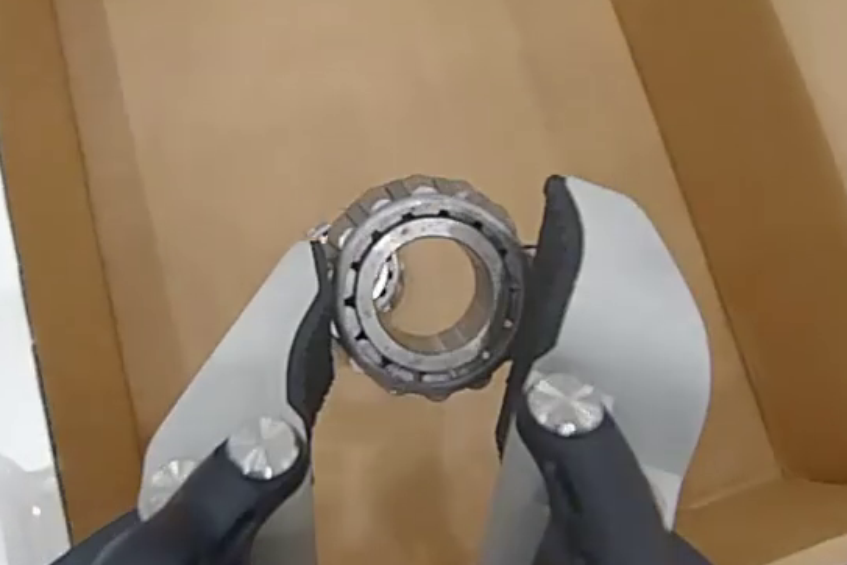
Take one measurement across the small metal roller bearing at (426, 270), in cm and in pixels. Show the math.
Actual size ≈ 3.8 cm
Opposite edges: (415, 176), (443, 397)
Size in the image = √((443 − 415)² + (397 − 176)²) = 223 px
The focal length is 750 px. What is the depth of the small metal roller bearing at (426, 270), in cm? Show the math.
Depth = focal length × actual size ÷ size in the image = 750 × 3.8 ÷ 223 = 12.8 cm
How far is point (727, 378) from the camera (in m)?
0.245
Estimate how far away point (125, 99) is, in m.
0.259
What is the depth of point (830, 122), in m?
0.194
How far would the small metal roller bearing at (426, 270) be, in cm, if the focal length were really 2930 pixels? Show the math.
Depth = focal length × actual size ÷ size in the image = 2930 × 3.8 ÷ 223 = 49.9 cm
